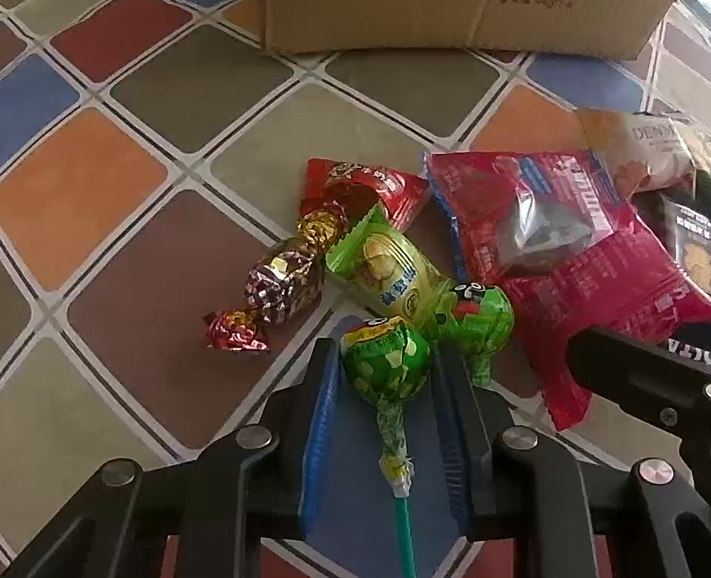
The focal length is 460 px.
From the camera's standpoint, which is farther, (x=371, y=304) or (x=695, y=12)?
(x=695, y=12)

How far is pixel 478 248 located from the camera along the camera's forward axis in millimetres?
148

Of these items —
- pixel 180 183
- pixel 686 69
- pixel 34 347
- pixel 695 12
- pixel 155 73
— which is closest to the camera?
pixel 34 347

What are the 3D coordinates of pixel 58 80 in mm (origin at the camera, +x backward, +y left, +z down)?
(-179, 155, -100)

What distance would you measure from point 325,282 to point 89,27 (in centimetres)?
21.1

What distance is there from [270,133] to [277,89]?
27 mm

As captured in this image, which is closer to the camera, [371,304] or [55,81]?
[371,304]

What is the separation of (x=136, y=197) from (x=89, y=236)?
0.023 metres

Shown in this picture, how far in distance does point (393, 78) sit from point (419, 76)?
0.013 metres

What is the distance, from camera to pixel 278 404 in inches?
3.95

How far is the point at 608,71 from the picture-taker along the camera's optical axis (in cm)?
22.2

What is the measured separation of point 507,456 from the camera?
7.5 cm

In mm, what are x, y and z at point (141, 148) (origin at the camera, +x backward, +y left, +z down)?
(-165, 89, -55)

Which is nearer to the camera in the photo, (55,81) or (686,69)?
(55,81)

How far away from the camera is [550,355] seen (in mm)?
134

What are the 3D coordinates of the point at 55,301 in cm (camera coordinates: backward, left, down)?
(-13.6, 10.7, 0.7)

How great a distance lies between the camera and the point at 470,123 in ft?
0.614

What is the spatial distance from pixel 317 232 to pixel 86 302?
0.085 metres

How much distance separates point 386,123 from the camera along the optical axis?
0.596 feet

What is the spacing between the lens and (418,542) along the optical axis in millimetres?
119

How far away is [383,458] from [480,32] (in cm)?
19.3

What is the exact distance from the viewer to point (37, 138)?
0.535 ft

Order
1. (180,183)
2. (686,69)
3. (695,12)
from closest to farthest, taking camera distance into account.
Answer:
(180,183) → (686,69) → (695,12)
